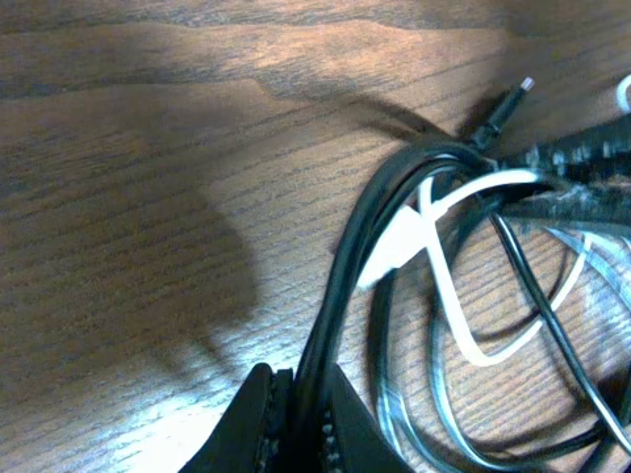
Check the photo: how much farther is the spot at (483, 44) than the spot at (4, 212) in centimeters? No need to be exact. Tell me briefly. About 5 cm further away.
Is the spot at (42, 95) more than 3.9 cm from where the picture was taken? yes
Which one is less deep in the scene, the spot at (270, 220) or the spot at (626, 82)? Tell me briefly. The spot at (270, 220) is nearer.
